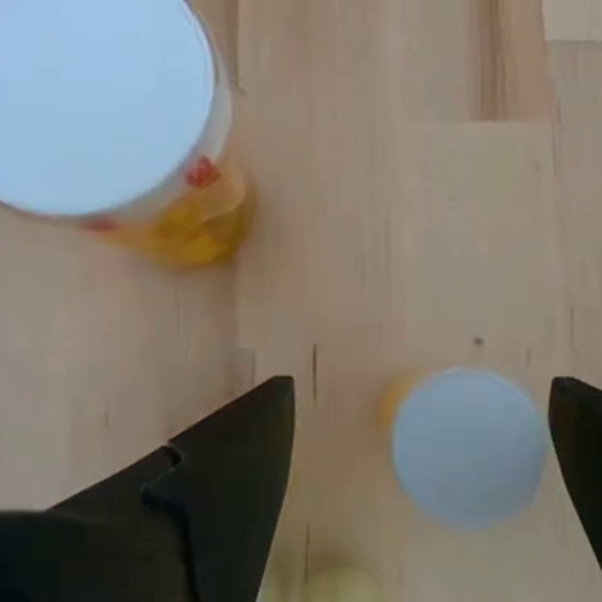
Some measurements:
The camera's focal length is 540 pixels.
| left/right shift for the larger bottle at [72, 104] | Left: 6 cm |
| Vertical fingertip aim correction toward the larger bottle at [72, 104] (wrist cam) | Up |
